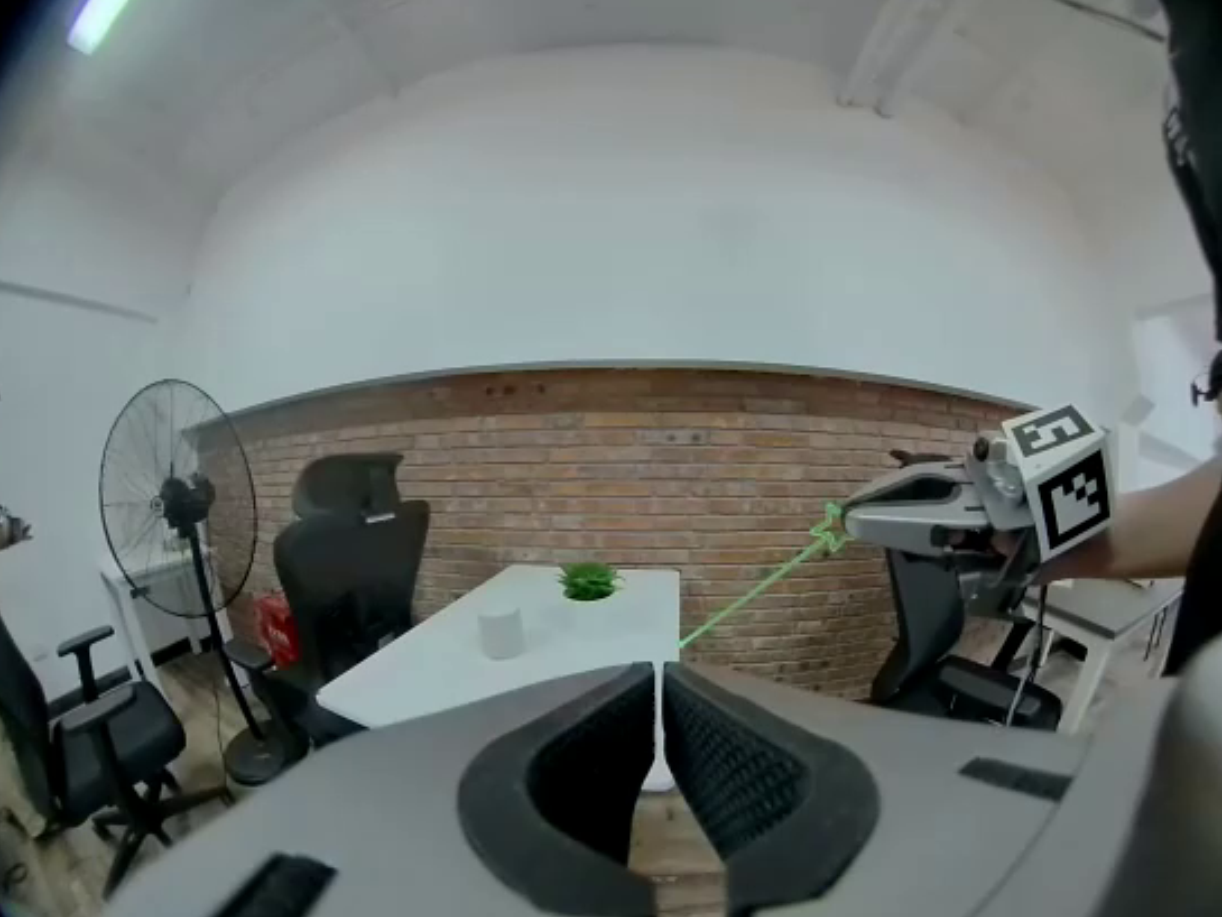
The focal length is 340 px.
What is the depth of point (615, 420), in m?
1.139
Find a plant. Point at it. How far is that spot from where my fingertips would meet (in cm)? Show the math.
Where the fingertips would meet: at (675, 649), depth ≈ 11.0 cm
Plant: at (586, 581), depth ≈ 68.1 cm
Forward = object depth - fingertip depth = 68.1 - 11.0 = 57.1 cm
Right of the fingertips ≈ -14.5 cm
Down from the fingertips ≈ 12.8 cm
Total distance = sqrt(forward^2 + right^2 + down^2) = sqrt(57.1^2 + (-14.5)^2 + 12.8^2) = 60.3 cm
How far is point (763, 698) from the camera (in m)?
0.079
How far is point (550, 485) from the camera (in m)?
1.160
